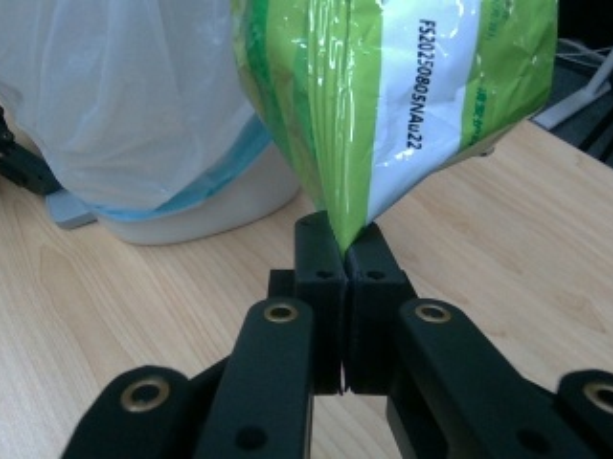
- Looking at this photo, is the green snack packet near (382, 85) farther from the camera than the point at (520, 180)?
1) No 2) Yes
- 1
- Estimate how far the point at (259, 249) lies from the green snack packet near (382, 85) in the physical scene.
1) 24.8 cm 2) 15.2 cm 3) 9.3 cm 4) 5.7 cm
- 1
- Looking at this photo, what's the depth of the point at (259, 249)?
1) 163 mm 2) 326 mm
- 2
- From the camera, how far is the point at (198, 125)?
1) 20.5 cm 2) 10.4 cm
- 1
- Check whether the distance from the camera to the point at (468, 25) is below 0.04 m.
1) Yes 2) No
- 2
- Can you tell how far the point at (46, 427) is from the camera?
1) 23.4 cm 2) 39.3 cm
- 1
